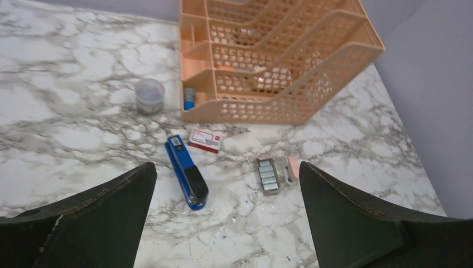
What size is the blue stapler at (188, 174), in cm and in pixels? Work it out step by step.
True size: about 15.0 cm
Edges: (173, 136), (202, 208)
Size in pixels = sqrt((202 - 173)^2 + (208 - 136)^2) = 78 px
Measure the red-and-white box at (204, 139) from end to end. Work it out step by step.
True size: about 6.6 cm
Edges: (190, 136), (220, 144)
Size in pixels = sqrt((220 - 190)^2 + (144 - 136)^2) = 31 px
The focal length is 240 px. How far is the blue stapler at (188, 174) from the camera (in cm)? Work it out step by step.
Distance = focal length * true size / size in pixels = 240 * 15.0 / 78 = 46.2 cm
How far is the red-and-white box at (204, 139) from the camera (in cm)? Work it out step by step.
Distance = focal length * true size / size in pixels = 240 * 6.6 / 31 = 51.1 cm
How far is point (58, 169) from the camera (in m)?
0.419
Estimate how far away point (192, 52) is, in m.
0.571
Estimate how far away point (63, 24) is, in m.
0.554
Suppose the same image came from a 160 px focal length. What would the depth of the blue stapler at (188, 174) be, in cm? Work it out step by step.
Distance = focal length * true size / size in pixels = 160 * 15.0 / 78 = 30.8 cm
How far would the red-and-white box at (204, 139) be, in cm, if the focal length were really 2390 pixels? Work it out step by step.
Distance = focal length * true size / size in pixels = 2390 * 6.6 / 31 = 508.8 cm
